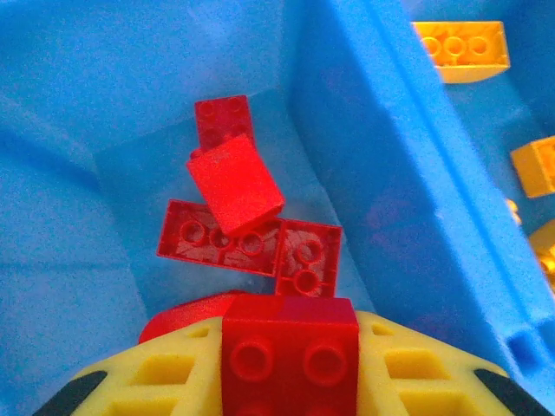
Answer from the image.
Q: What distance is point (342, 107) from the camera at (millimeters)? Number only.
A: 138
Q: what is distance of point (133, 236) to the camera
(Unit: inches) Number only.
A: 8.0
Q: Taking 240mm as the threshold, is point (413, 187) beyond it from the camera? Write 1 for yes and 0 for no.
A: 0
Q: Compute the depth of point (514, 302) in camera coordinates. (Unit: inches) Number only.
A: 3.9
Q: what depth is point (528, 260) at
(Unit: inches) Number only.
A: 4.0
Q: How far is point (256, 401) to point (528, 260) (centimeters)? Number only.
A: 8.9
